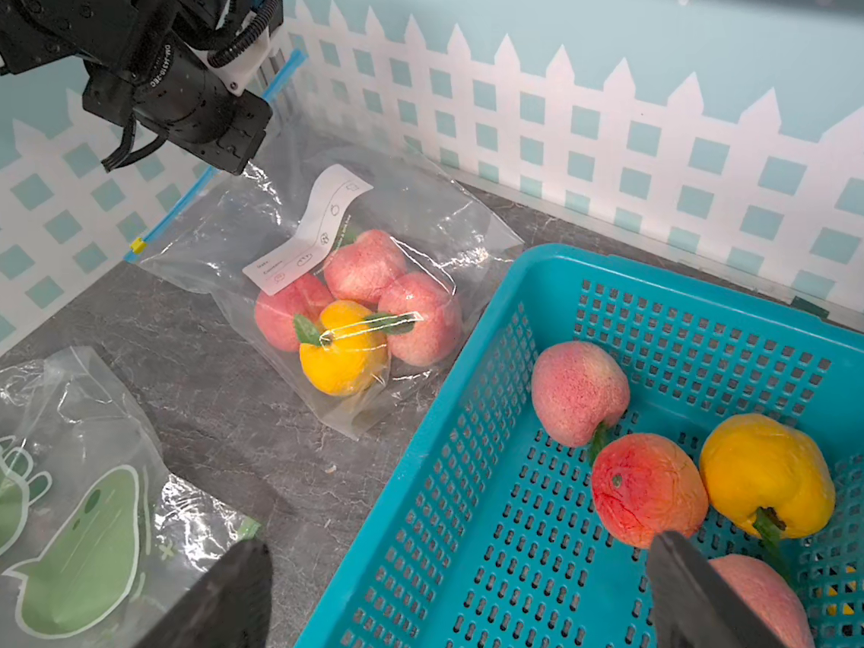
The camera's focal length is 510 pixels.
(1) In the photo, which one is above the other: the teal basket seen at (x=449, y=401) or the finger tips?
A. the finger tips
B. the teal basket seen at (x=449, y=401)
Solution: B
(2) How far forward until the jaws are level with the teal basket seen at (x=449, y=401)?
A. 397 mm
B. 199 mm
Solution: B
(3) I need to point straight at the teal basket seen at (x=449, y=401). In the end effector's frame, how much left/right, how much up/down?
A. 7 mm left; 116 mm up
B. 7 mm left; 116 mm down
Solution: B
